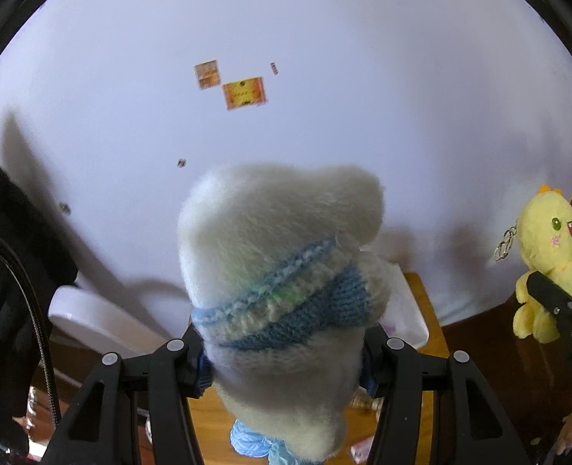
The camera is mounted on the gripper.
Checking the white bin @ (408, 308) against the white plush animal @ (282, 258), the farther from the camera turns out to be the white bin.
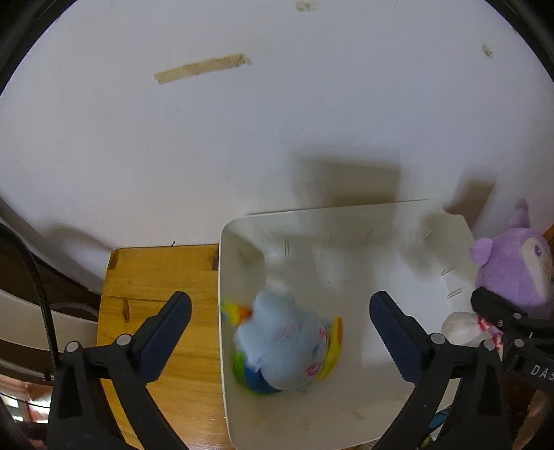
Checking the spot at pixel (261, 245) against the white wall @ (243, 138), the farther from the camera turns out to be the spot at pixel (261, 245).
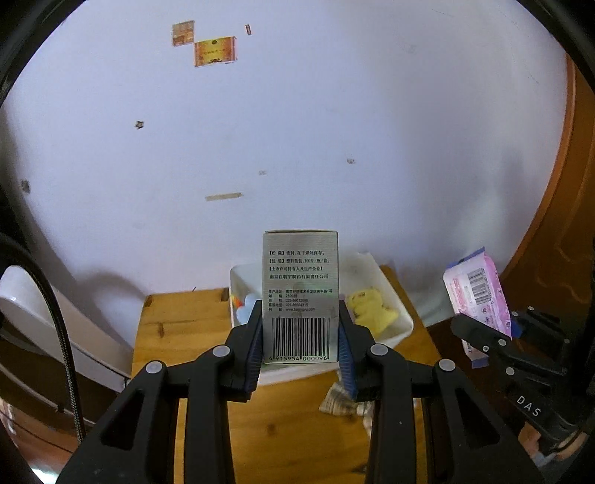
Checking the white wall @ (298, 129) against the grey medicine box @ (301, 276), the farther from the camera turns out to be the white wall.
